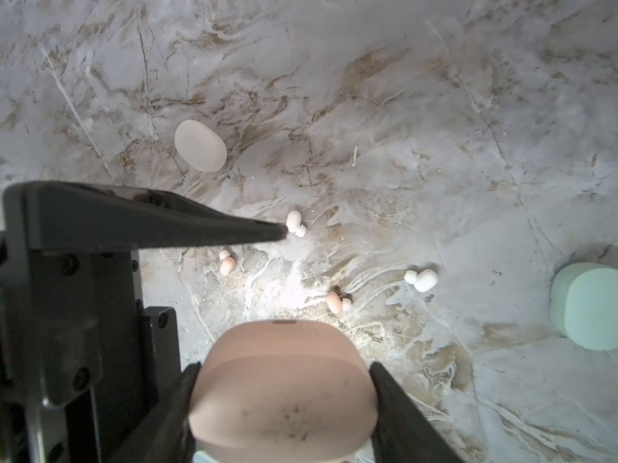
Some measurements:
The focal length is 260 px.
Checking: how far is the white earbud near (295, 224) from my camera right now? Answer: Roughly 268 mm.
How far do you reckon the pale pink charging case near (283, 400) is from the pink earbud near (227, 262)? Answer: Roughly 233 mm.
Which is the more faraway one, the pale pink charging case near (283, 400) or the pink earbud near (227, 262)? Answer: The pink earbud.
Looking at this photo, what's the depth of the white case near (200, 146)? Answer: Roughly 266 mm.
